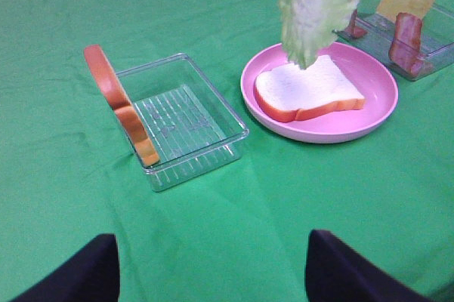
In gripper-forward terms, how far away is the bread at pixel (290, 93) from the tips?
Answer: 40.8 centimetres or so.
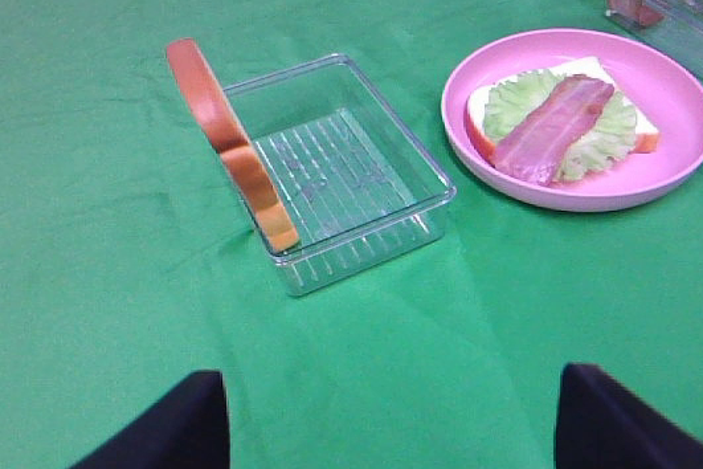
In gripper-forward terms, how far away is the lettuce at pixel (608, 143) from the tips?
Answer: 38.3 centimetres or so.
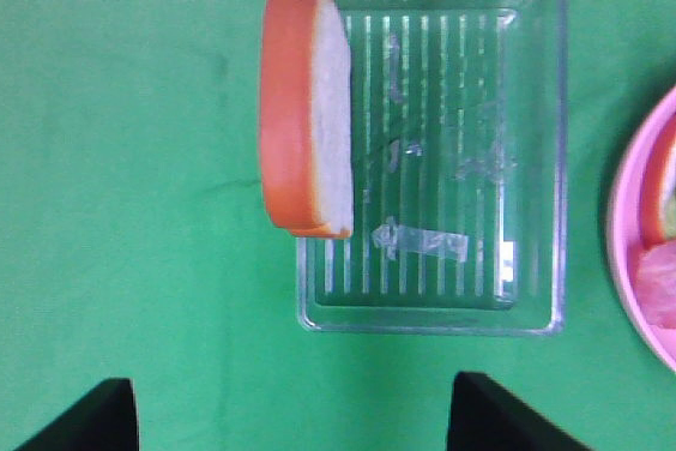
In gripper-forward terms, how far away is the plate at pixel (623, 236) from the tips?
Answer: 20.3 centimetres or so.
